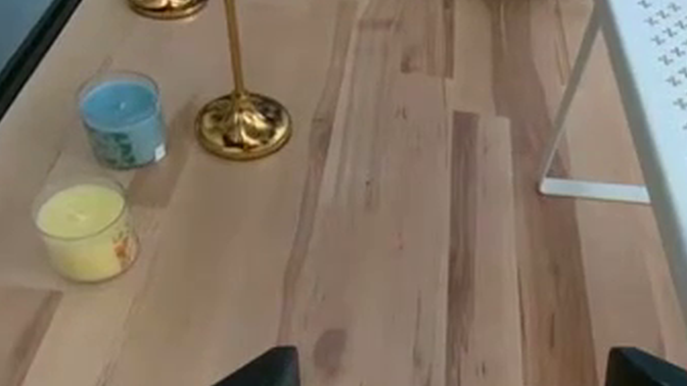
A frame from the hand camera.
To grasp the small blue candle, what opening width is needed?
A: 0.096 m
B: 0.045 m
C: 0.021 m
B
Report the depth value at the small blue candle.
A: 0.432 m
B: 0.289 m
A
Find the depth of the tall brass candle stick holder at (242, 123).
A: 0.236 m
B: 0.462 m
B
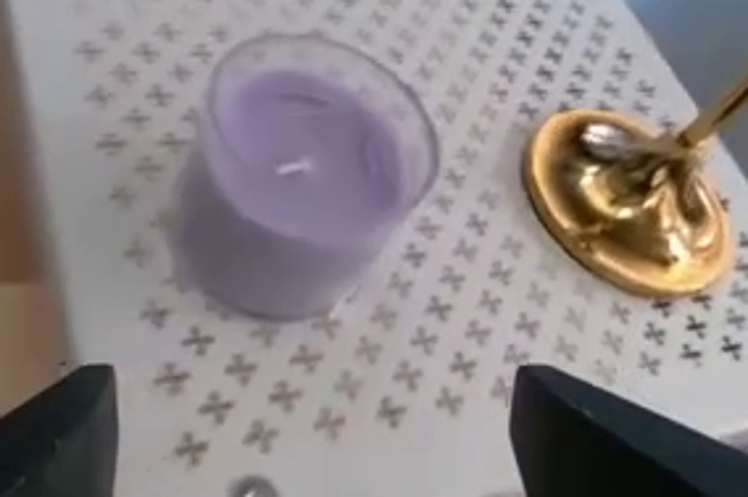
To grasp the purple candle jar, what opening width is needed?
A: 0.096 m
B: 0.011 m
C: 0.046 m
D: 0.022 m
C
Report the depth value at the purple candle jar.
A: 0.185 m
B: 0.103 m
A
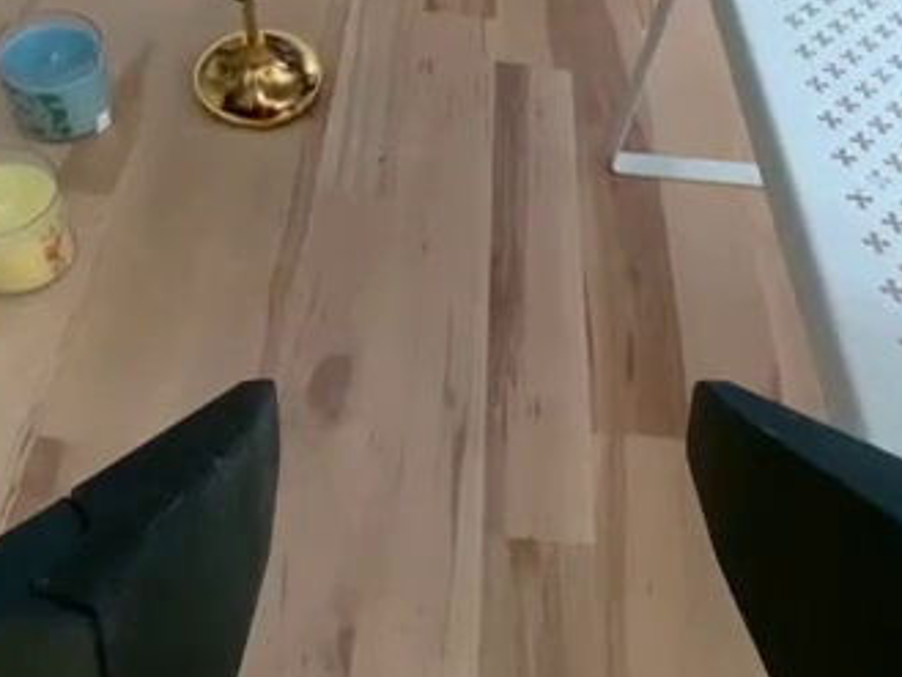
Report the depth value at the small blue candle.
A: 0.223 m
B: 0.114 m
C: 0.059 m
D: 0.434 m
D
